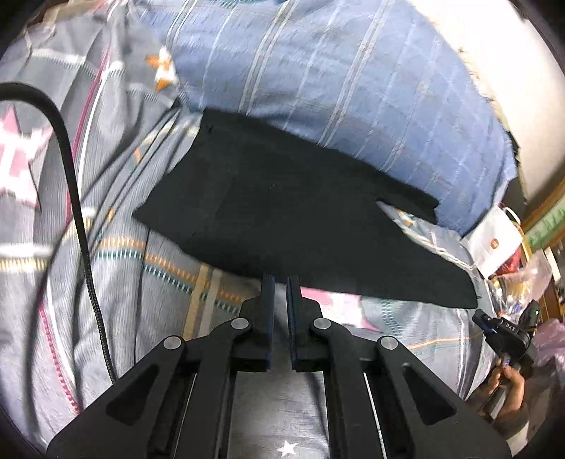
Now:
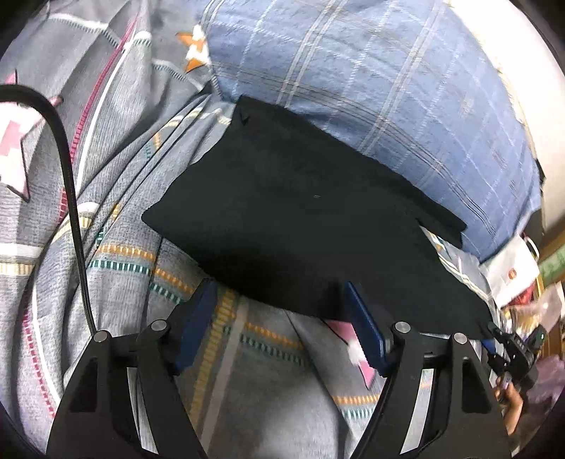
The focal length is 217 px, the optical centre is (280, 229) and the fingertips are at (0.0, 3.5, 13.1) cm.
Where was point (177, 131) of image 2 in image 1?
[153, 146]
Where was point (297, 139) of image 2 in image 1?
[258, 141]
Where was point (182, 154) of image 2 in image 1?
[159, 165]
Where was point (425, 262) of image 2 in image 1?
[393, 239]
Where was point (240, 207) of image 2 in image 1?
[213, 202]
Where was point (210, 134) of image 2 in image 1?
[180, 146]
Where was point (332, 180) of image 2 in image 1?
[295, 173]
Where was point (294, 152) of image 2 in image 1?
[257, 153]
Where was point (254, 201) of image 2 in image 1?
[224, 197]
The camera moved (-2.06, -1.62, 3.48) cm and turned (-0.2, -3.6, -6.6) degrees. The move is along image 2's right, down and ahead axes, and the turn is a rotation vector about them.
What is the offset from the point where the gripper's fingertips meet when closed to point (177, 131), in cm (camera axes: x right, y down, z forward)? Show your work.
Match in image 1: (153, 146)
Lens distortion: too large to triangulate
Depth ~ 18.3 cm
Right of the camera ~ -10.3 cm
Down from the camera ~ -9.8 cm
Offset = (right, down, depth) - fingertips = (-10.3, -9.8, 18.3) - (0.0, 3.5, 13.1) = (-10.3, -13.3, 5.2) cm
Would the fingertips close on that exact spot? no
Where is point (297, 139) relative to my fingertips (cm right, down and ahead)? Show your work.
Match in image 1: (258, 141)
Lens distortion: too large to triangulate
Depth ~ 23.7 cm
Right of the camera ~ 2.0 cm
Down from the camera ~ -10.6 cm
Offset = (right, down, depth) - fingertips = (2.0, -10.6, 23.7) - (0.0, 3.5, 13.1) = (2.0, -14.1, 10.6) cm
Would the fingertips close on that exact spot? no
